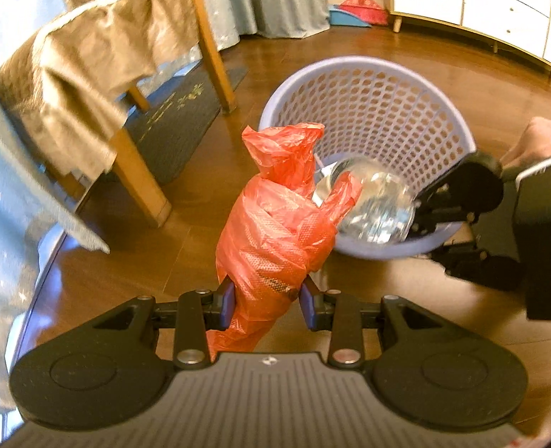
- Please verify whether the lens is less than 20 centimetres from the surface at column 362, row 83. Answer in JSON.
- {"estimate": false}
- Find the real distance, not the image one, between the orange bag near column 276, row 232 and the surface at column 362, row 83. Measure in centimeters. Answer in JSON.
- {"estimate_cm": 26.7}
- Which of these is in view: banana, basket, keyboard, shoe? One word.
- Basket
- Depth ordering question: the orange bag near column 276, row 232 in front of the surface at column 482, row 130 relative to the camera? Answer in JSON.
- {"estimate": true}
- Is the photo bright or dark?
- Fairly bright
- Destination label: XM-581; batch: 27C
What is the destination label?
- XM-581
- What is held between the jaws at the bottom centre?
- Crumpled orange plastic bag
